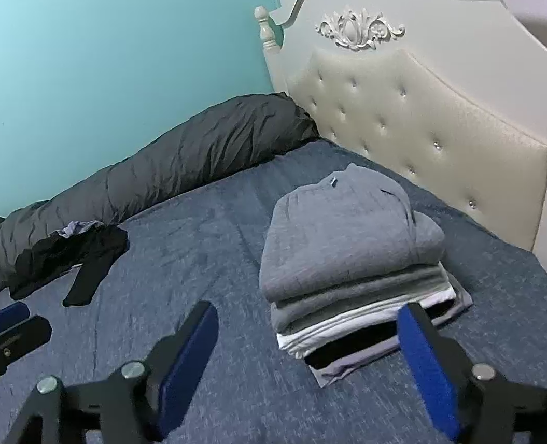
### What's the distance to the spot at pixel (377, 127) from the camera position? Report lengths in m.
0.748 m.

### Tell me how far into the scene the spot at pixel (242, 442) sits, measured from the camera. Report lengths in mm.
369 mm.

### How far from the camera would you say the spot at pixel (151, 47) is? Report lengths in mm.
1146 mm.

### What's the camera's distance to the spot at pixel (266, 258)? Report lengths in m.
0.391 m.

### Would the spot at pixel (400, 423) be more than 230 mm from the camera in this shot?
Yes.

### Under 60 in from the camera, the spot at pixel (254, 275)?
Yes.

